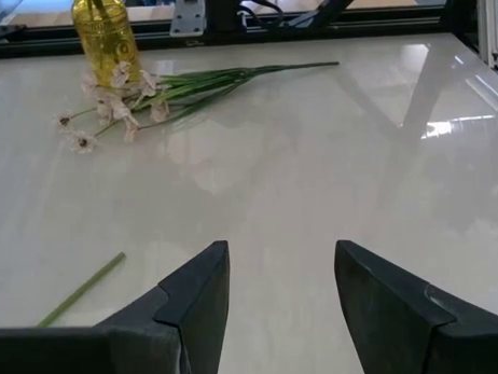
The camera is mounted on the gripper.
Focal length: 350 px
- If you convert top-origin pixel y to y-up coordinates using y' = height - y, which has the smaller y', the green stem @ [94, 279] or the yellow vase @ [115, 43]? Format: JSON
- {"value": "the green stem"}
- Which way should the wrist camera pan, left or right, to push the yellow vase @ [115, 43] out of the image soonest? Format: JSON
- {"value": "right"}
